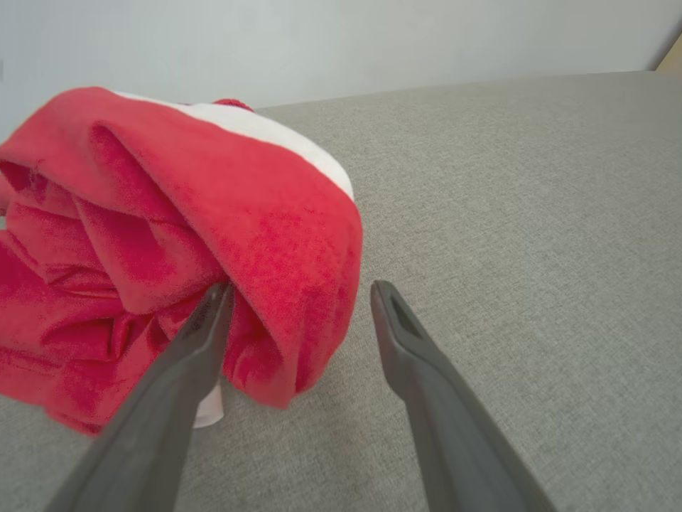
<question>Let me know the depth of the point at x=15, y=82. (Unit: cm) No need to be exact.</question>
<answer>31</answer>
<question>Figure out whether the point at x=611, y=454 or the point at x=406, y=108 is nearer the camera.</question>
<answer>point at x=611, y=454</answer>
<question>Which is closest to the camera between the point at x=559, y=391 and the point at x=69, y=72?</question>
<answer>point at x=559, y=391</answer>
